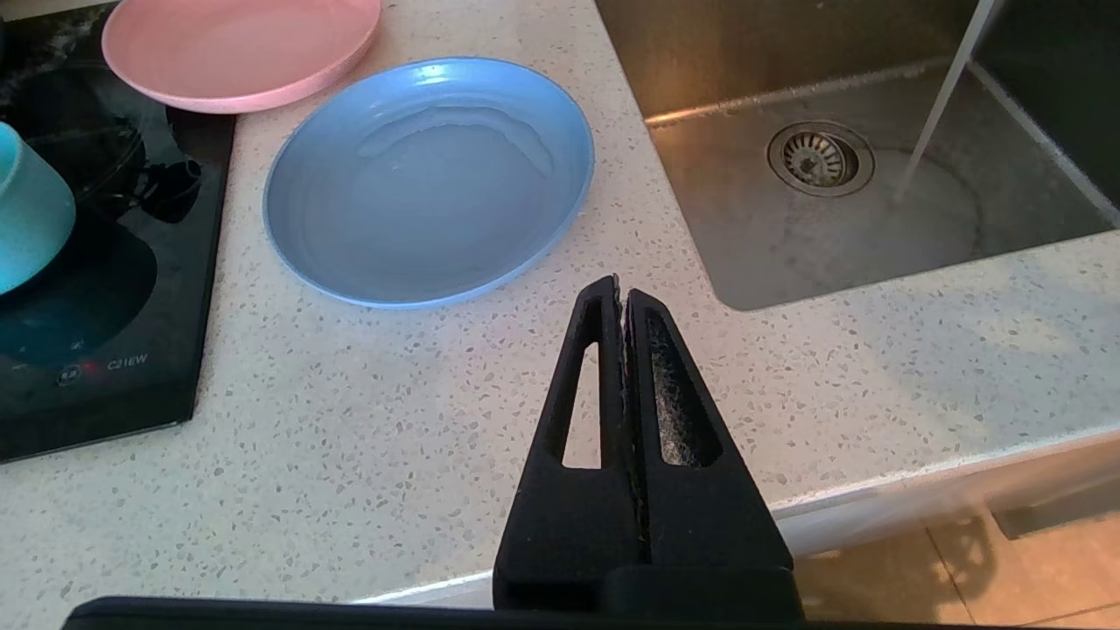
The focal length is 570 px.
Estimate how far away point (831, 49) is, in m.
0.682
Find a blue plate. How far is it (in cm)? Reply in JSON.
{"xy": [430, 178], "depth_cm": 37.7}
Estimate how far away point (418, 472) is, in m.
0.279
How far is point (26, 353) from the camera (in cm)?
32.2
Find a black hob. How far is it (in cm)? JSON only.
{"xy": [102, 320], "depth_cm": 33.1}
